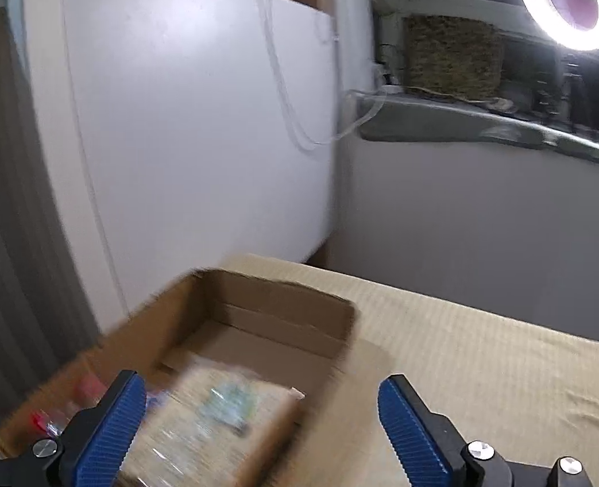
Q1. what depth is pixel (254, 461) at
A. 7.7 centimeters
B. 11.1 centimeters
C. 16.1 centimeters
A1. C. 16.1 centimeters

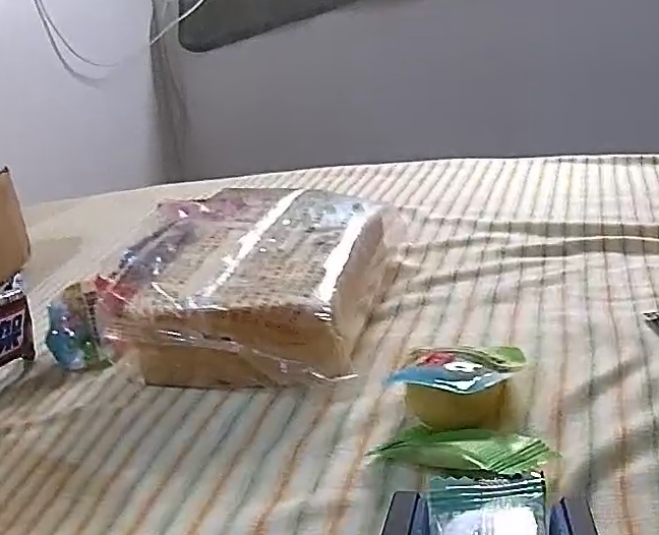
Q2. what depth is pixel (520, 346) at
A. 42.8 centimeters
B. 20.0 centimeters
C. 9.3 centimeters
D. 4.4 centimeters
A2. B. 20.0 centimeters

